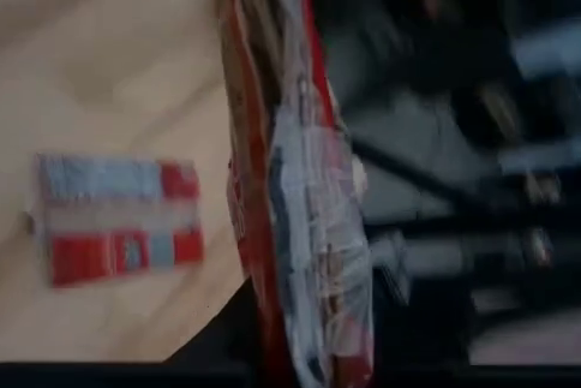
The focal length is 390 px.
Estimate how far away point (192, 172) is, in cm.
42.0
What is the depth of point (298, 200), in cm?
6.9
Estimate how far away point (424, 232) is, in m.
0.595
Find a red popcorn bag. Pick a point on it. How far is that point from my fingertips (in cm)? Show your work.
Where the fingertips would meet: at (286, 288), depth ≈ 11.0 cm
Red popcorn bag: at (120, 227), depth ≈ 33.9 cm
Ahead = object depth − fingertip depth = 33.9 − 11.0 = 22.9 cm
Right of the fingertips ≈ -12.3 cm
Down from the fingertips ≈ -1.3 cm
Distance = √(ahead² + right² + down²) = √(22.9² + (-12.3)² + (-1.3)²) = 26.0 cm
